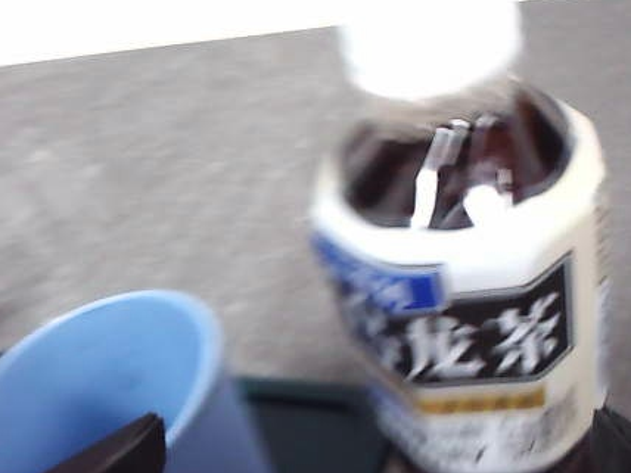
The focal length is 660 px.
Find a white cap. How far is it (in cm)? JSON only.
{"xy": [422, 50], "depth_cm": 10.5}
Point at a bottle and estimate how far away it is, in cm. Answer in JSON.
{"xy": [459, 212], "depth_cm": 12.1}
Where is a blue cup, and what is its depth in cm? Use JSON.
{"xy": [131, 355], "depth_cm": 23.8}
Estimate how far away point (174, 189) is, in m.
0.48
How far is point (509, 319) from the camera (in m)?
0.13
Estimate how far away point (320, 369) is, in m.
0.33
